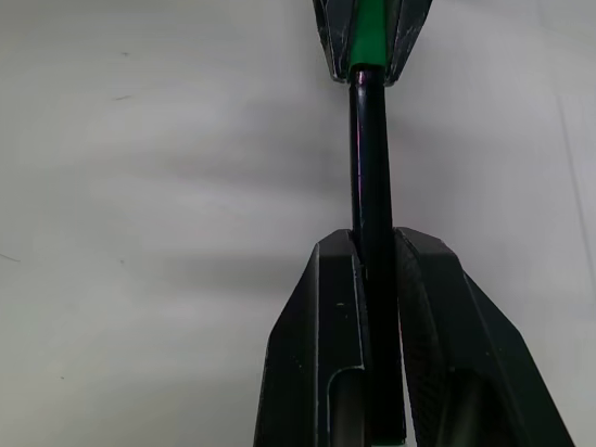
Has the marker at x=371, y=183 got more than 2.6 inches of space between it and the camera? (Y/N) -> Y.
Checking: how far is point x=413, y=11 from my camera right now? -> It's about 3.8 inches away.
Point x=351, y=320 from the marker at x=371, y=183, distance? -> Approximately 1.5 inches.
